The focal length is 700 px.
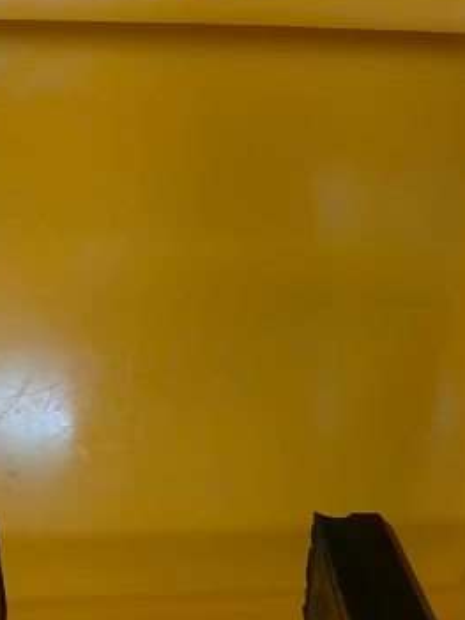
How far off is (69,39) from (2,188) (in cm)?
5.7

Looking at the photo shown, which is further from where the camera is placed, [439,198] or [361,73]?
[439,198]

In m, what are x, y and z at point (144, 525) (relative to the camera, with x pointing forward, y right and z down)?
(0.320, -0.040, 0.094)

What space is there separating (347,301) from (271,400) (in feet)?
0.17

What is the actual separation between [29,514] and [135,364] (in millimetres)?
88

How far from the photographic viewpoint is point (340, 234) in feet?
0.87

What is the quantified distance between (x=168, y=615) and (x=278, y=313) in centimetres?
16.1

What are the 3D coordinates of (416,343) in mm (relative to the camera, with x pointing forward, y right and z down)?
(295, 74, 13)

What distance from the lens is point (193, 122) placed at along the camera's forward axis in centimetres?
23.4

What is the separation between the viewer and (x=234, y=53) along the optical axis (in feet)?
0.74

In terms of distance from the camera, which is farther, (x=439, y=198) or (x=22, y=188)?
(x=439, y=198)

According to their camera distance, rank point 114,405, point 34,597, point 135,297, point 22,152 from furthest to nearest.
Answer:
point 34,597 > point 114,405 > point 135,297 > point 22,152

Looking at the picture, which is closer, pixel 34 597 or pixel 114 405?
pixel 114 405

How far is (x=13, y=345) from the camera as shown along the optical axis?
265 mm

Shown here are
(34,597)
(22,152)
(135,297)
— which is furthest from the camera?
(34,597)

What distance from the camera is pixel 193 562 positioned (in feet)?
1.10

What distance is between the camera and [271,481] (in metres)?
0.32

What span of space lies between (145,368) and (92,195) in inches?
2.98

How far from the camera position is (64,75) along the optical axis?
0.715 feet

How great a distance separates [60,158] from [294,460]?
0.543ft

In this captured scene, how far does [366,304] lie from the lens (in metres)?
0.28

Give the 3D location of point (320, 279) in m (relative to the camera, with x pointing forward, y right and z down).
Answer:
(0.273, 0.033, -0.012)

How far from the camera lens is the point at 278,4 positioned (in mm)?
162
